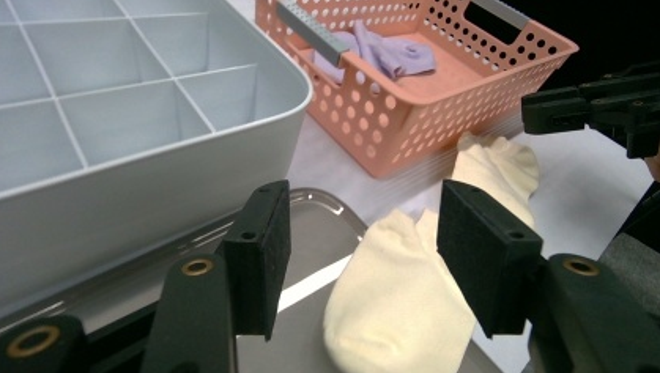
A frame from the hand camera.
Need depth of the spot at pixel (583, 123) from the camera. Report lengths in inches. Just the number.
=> 9.9
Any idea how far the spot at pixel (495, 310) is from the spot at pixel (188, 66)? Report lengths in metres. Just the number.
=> 0.303
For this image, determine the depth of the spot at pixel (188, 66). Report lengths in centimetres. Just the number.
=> 29.6
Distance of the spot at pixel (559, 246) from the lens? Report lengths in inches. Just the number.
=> 10.8
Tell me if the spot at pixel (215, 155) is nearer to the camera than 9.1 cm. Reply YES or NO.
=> NO
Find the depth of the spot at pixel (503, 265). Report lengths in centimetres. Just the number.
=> 7.1
